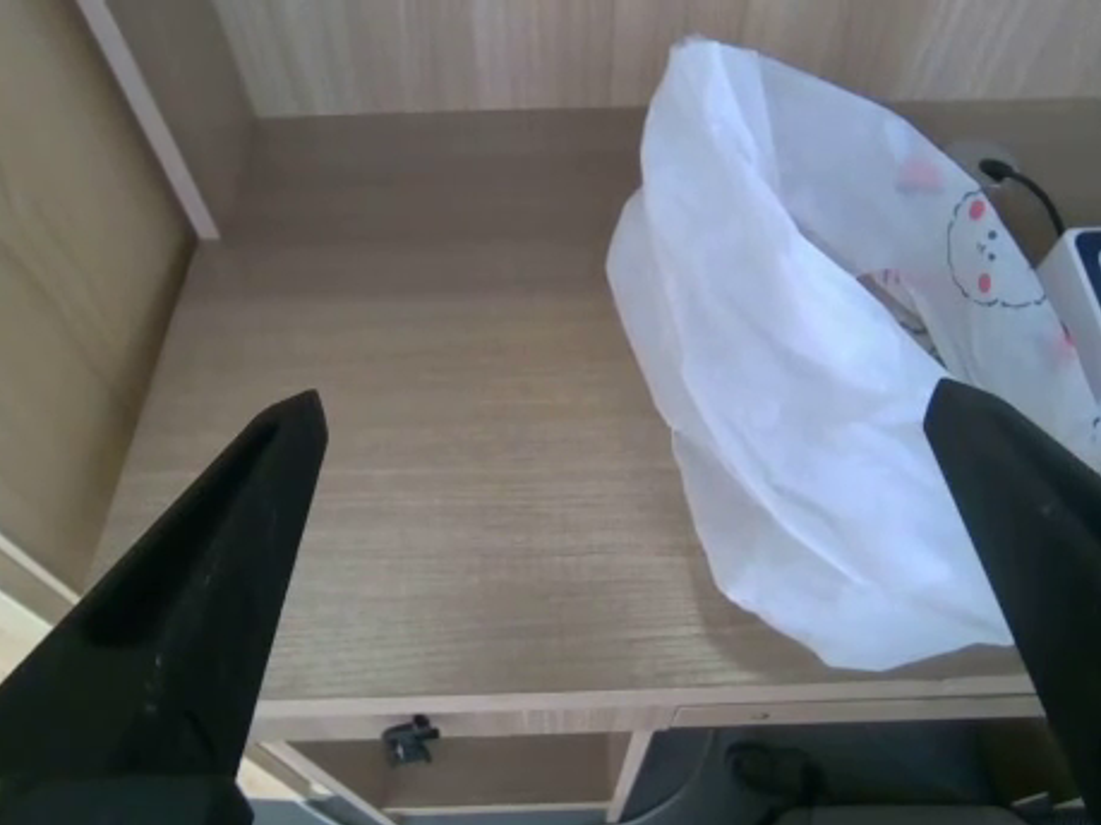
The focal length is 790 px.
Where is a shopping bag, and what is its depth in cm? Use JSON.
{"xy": [802, 360], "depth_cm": 36.3}
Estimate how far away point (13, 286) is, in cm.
40.1
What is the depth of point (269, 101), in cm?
61.9
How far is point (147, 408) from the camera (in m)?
0.476
